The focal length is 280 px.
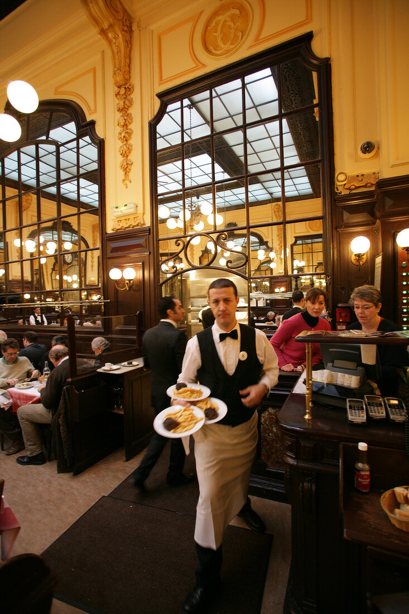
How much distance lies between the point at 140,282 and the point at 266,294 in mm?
2266

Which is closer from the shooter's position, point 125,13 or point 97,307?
point 125,13

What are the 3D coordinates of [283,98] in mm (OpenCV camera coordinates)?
(1473, -3874, 5254)

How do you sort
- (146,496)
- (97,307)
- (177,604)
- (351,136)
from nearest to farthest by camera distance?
(177,604) < (146,496) < (351,136) < (97,307)

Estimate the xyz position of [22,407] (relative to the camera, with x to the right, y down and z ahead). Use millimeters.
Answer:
(-2275, 1253, 3535)

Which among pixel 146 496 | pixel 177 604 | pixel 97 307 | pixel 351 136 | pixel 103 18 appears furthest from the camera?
pixel 97 307

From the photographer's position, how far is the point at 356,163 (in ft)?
11.9

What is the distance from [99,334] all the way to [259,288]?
759cm

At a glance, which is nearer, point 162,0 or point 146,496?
point 146,496

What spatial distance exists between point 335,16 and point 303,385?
487 cm

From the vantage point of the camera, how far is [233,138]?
756cm

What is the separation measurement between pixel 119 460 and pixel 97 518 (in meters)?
1.06

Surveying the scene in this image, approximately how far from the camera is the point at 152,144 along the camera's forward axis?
16.8 ft

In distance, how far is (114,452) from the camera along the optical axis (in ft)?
12.4

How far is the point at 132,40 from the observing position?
5.24 meters

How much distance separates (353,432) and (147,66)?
6517mm

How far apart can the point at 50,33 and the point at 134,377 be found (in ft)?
24.1

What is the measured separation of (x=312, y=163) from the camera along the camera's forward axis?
12.8 ft

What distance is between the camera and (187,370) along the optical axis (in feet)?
6.37

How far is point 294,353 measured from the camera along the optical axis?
298 cm

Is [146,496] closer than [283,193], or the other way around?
[146,496]

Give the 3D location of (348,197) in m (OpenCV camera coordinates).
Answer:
(1.85, -1.40, 3.63)

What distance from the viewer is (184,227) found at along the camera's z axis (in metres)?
4.96
